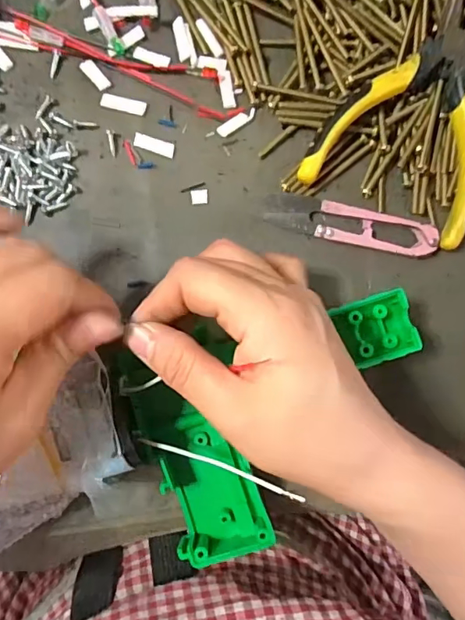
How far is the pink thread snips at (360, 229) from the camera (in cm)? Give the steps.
Endpoints: (262, 205), (439, 246)
Real size ≈ 10.3 cm
Size in the image = √((439 - 262)² + (246 - 205)²) = 182 px
Focal length ≈ 490 px
Distance from the camera = focal length × real size / size in the image = 490 × 10.3 / 182 = 27.7 cm
